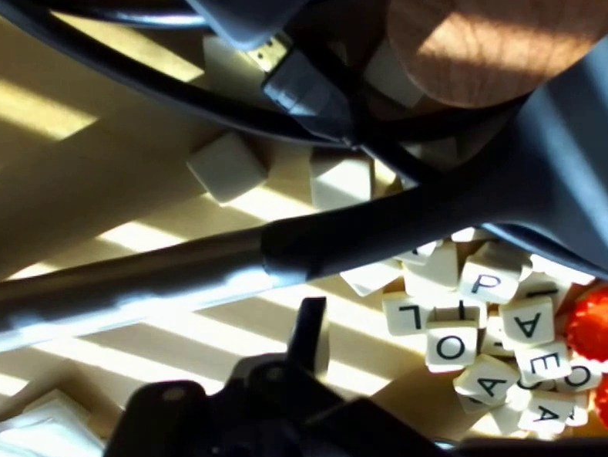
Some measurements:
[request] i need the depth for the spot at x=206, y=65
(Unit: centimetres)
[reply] It's roughly 16.4 cm from the lens.
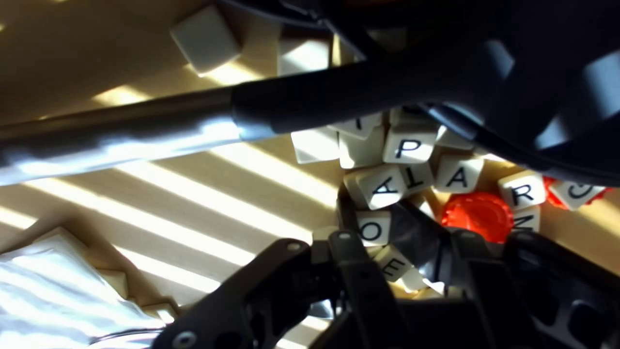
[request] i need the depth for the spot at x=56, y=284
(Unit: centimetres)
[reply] It's roughly 18.3 cm from the lens.
